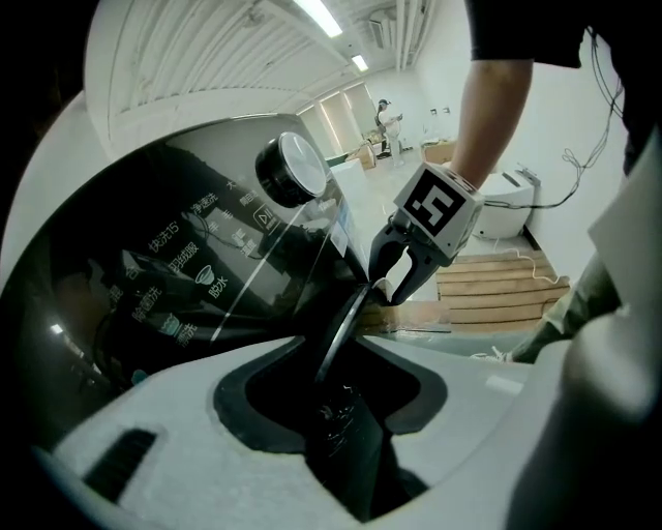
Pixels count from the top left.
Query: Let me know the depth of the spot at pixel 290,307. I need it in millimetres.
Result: 107mm.
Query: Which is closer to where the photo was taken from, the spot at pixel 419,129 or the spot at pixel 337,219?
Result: The spot at pixel 337,219.
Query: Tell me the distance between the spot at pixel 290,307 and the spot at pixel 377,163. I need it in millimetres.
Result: 5298mm.
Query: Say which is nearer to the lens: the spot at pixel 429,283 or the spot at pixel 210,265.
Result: The spot at pixel 210,265.
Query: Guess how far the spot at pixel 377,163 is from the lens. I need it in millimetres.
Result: 4219mm.
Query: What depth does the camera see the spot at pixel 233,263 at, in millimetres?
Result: 75mm.
